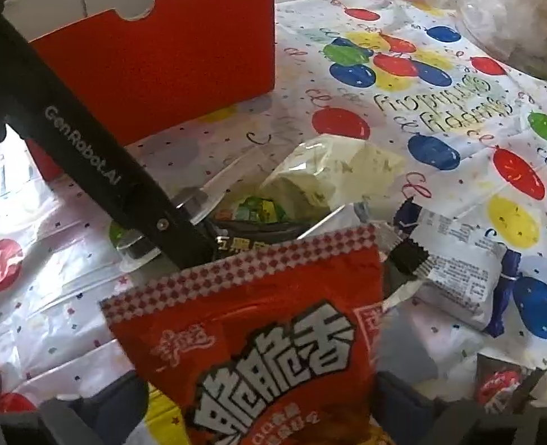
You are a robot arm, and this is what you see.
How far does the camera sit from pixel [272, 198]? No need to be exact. Depth: 0.24 metres.
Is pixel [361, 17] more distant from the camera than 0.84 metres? no
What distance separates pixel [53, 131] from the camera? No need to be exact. 0.12 metres or so.
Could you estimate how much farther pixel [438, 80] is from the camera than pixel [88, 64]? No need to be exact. Close to 0.13 metres.
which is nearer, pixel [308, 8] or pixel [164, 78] Going with pixel [164, 78].
